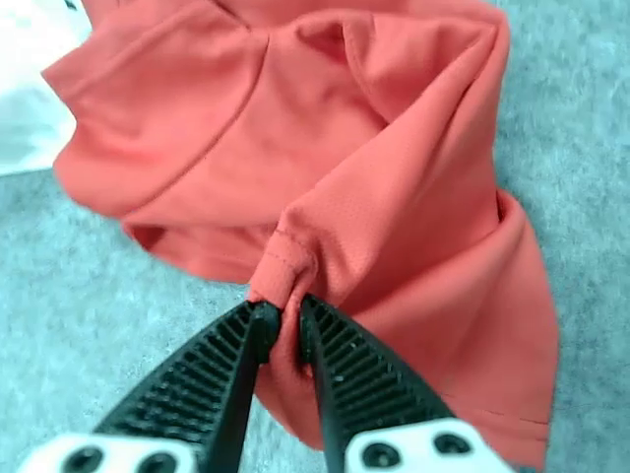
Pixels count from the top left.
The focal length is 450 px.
the point at (247, 370) observed depth - 10.8 centimeters
further back: the point at (42, 298) or the point at (602, 367) - the point at (42, 298)
the point at (510, 410) depth (from camera) - 16.9 centimeters
the point at (123, 121) depth estimate - 20.5 centimeters
estimated depth of the point at (529, 280) - 17.1 centimeters
the point at (239, 119) z distance from camera - 20.4 centimeters
distance from the point at (123, 121) to the point at (42, 298) - 11.8 centimeters
3D dist the point at (510, 410) to the point at (239, 119) - 16.3 centimeters
